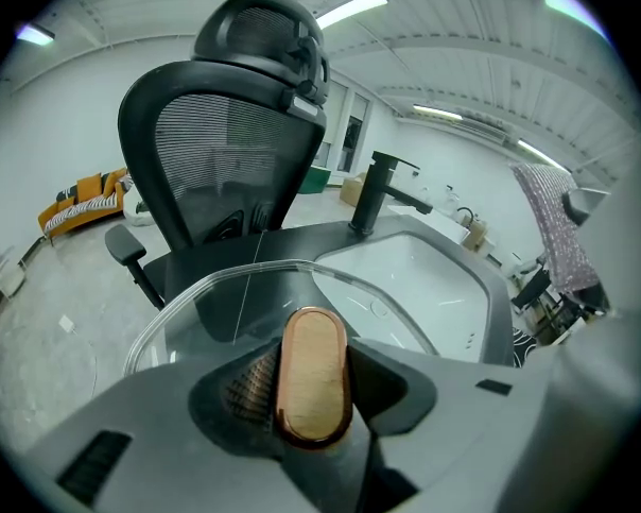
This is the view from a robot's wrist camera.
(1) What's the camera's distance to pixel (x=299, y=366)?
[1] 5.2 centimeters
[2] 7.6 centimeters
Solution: 2
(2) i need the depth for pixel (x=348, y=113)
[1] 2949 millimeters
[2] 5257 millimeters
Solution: 1
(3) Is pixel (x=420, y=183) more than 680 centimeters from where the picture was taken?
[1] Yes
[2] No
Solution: 2
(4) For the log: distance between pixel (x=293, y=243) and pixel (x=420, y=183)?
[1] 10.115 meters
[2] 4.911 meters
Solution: 2
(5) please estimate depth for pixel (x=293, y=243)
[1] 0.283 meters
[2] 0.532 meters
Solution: 1
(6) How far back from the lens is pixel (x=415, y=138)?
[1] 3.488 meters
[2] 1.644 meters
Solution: 1
